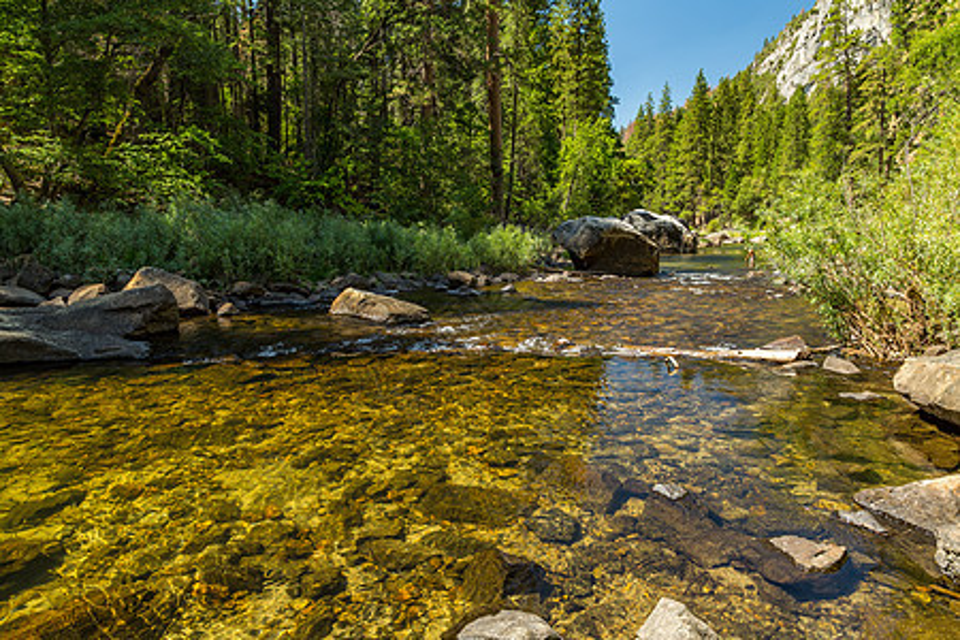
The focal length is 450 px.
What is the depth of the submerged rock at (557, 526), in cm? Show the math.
Endpoints: (525, 523), (581, 529)
Physical size: about 32.9 cm
Apparent size = sqrt((581 - 525)^2 + (529 - 523)^2) = 56 px
Distance = focal length * physical size / apparent size = 450 * 32.9 / 56 = 264.4 cm
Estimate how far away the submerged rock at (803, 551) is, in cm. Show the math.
Endpoints: (768, 541), (846, 557)
Physical size: about 41.2 cm
Apparent size = sqrt((846 - 768)^2 + (557 - 541)^2) = 80 px
Distance = focal length * physical size / apparent size = 450 * 41.2 / 80 = 231.8 cm
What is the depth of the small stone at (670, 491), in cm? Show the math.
Endpoints: (653, 485), (686, 496)
Physical size: about 23.0 cm
Apparent size = sqrt((686 - 653)^2 + (496 - 485)^2) = 35 px
Distance = focal length * physical size / apparent size = 450 * 23.0 / 35 = 295.7 cm
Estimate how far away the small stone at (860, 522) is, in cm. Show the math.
Endpoints: (837, 512), (888, 530)
Physical size: about 31.4 cm
Apparent size = sqrt((888 - 837)^2 + (530 - 512)^2) = 54 px
Distance = focal length * physical size / apparent size = 450 * 31.4 / 54 = 261.7 cm
